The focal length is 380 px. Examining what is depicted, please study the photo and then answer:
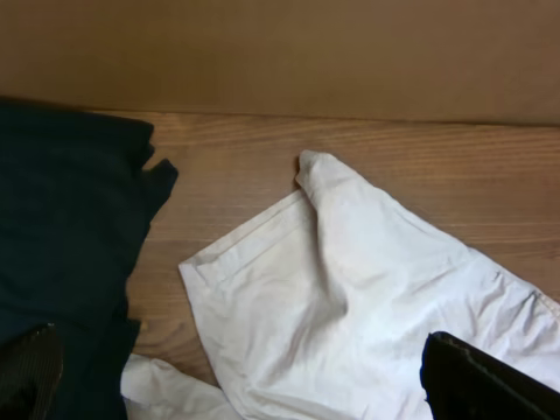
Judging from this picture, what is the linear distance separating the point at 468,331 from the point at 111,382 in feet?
1.288

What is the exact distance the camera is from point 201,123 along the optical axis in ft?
1.551

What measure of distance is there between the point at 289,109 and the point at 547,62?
0.259 metres

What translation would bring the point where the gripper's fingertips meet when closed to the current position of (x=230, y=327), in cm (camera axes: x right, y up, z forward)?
(-4.5, -9.5, 31.8)

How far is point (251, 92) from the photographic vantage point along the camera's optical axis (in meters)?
0.422

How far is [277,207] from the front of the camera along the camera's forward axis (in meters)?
0.458

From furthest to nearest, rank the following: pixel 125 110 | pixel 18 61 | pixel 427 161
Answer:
pixel 427 161 > pixel 125 110 > pixel 18 61

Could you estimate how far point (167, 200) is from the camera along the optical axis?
440 mm

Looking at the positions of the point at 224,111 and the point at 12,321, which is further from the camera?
the point at 224,111

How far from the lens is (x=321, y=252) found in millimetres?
450

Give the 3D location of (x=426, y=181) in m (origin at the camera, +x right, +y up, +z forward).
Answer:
(0.183, 0.036, 0.495)

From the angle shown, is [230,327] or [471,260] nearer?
[230,327]

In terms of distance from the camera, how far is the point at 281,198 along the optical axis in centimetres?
46.1

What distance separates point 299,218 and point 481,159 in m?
0.255

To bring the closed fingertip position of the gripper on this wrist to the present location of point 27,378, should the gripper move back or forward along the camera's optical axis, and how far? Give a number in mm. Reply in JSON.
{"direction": "back", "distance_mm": 19}

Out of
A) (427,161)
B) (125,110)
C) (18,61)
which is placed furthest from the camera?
(427,161)

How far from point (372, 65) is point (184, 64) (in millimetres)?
184

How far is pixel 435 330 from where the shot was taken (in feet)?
1.457

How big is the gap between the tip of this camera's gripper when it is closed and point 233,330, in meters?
0.335

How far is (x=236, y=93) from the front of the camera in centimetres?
42.4

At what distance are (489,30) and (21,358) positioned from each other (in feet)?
1.296

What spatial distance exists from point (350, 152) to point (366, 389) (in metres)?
0.277

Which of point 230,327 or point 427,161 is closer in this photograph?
point 230,327

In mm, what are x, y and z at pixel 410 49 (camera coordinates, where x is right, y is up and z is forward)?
(117, 146, 355)

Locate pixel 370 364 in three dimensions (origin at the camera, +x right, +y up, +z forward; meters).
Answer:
(0.098, -0.169, 0.424)

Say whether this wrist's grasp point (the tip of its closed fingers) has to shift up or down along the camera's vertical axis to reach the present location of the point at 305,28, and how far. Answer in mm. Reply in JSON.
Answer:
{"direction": "up", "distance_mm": 185}

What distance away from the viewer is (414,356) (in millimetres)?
433
